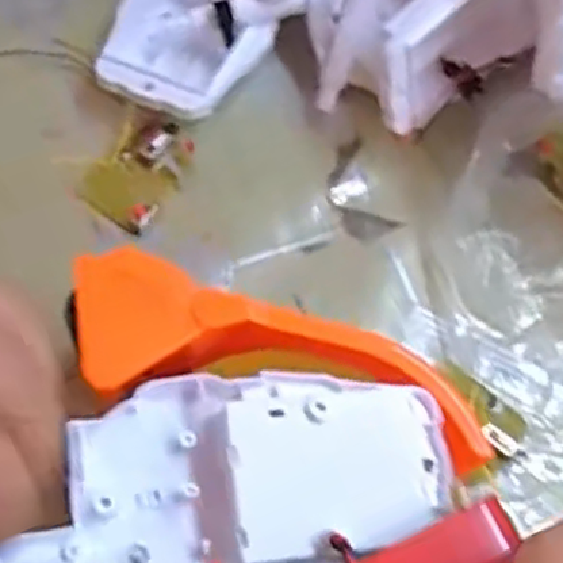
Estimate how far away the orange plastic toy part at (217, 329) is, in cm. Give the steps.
Endpoints: (74, 318), (475, 411)
Physical span ≈ 12.6 cm
Span in the image = sqrt((475 - 74)^2 + (411 - 318)^2) = 412 px
Focal length ≈ 910 px
Distance = focal length * physical span / span in the image = 910 * 12.6 / 412 = 27.8 cm
